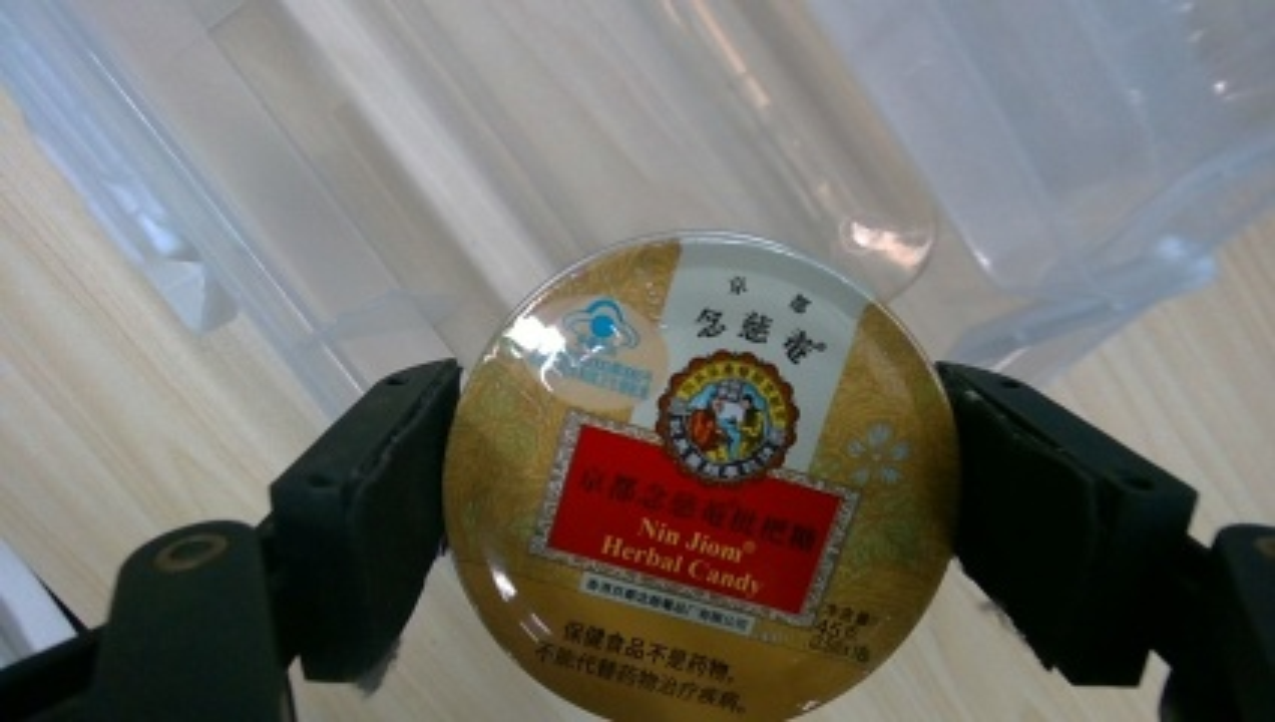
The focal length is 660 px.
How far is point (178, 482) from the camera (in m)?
0.23
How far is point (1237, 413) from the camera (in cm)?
25.7
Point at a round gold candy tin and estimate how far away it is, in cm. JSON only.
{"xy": [702, 473], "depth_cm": 8.3}
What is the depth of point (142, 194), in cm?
22.0
